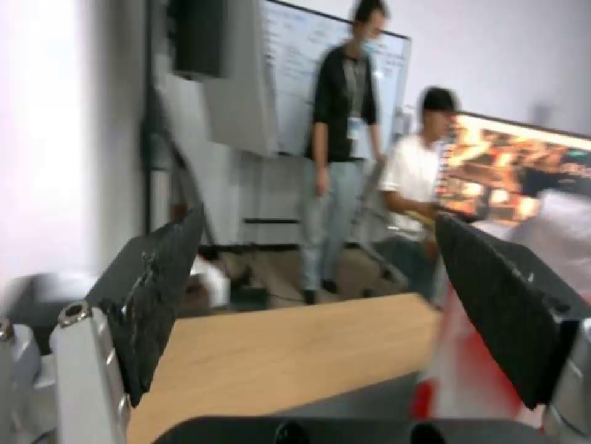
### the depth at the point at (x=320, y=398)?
0.554 m.

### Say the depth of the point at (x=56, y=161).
0.503 m.

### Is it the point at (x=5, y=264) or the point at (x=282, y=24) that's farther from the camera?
The point at (x=282, y=24).

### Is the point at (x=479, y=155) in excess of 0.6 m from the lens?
Yes.

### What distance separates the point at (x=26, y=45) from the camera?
0.450 m.

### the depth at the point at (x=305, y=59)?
2.667 m.

